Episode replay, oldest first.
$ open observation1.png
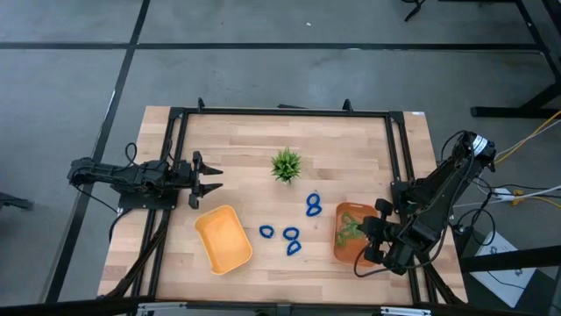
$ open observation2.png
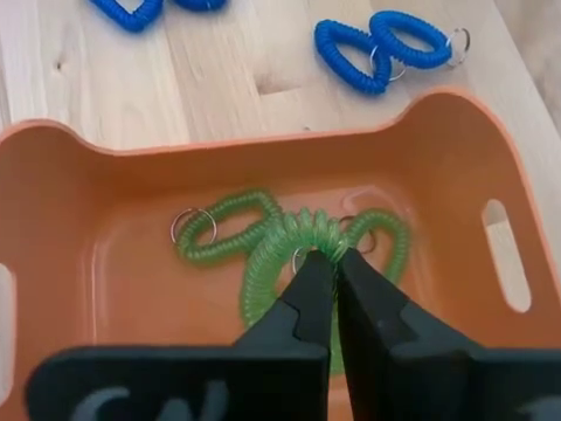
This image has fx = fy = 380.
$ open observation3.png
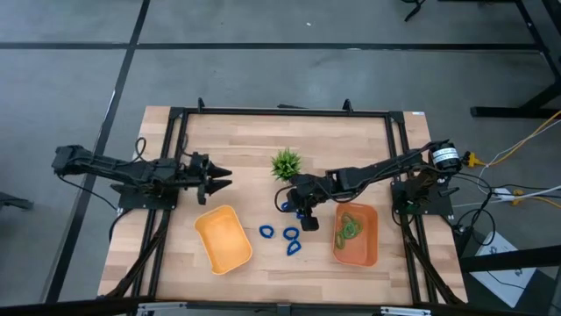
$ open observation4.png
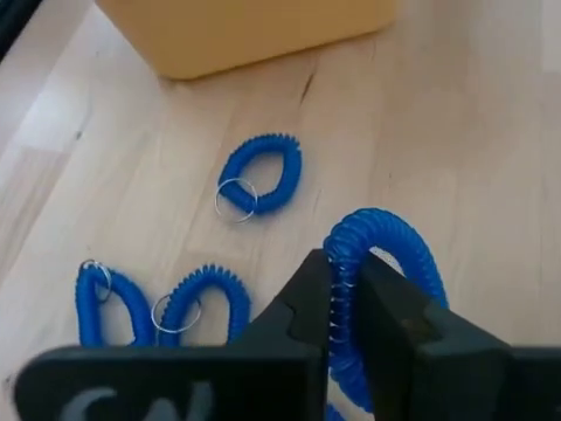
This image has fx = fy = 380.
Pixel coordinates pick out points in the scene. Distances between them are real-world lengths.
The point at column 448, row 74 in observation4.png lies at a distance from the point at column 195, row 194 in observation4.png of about 18 centimetres.
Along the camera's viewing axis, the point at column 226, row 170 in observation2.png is 19 centimetres out.
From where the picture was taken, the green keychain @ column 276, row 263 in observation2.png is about 11 centimetres away.
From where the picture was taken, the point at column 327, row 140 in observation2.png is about 18 centimetres away.
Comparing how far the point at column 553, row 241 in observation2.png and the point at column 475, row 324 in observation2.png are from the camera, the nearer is the point at column 475, row 324 in observation2.png.
